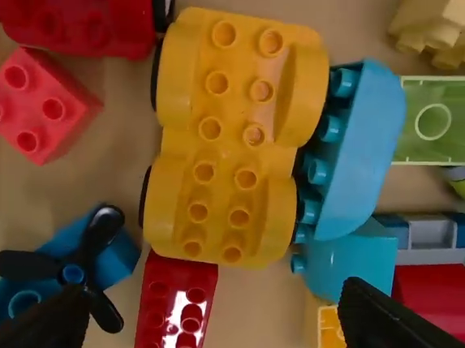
### Are you pointing at the long red block located at (174, 318) closely enough that the miss is under 40mm?
No.

### Estimate how far from the lens the black rotor located at (93, 245) is.
The black rotor located at (93, 245) is at a depth of 135mm.

### Looking at the image, is the black rotor located at (93, 245) situated on the gripper's left or right?
Relative to the gripper, the black rotor located at (93, 245) is on the left.

### Which way must you shift to be aligned with the curved blue block located at (363, 152): left or right?
To bring the tool in line with the curved blue block located at (363, 152), nudge it right.

### Would moving the gripper 60mm in its pointing direction leave it still before the curved blue block located at (363, 152)?
No.

### How far in front of the tool tip does the long red block located at (174, 318) sit along the approach axis, ignoring sideways offset?
Moving straight along its axis, the tool tip reaches the level of the long red block located at (174, 318) after 33mm.

